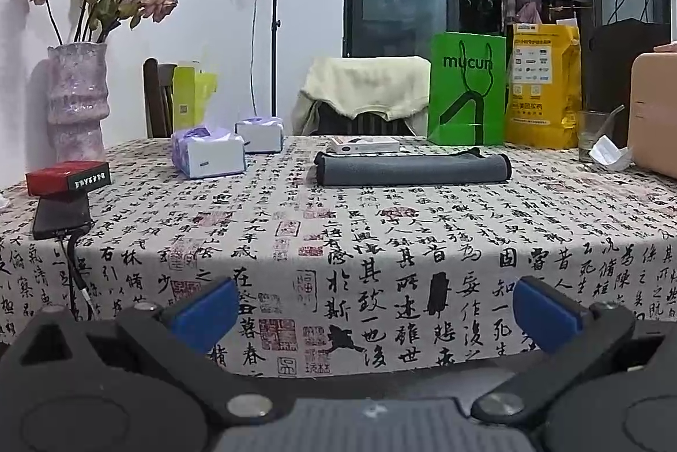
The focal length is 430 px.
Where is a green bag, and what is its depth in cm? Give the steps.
Position in the image: (467, 64)
Endpoints: (429, 87), (505, 91)
Span in pixels = √((505 - 429)² + (91 - 87)²) = 76 px
True span ≈ 18.5 cm
Distance from the camera = focal length · true span / span in pixels = 430 · 18.5 / 76 = 104.7 cm
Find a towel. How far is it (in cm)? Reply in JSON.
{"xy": [390, 87], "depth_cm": 182.1}
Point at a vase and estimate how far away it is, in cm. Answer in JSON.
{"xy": [76, 90], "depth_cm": 62.8}
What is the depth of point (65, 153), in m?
0.645
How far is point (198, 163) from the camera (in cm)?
62.4
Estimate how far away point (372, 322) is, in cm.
37.9
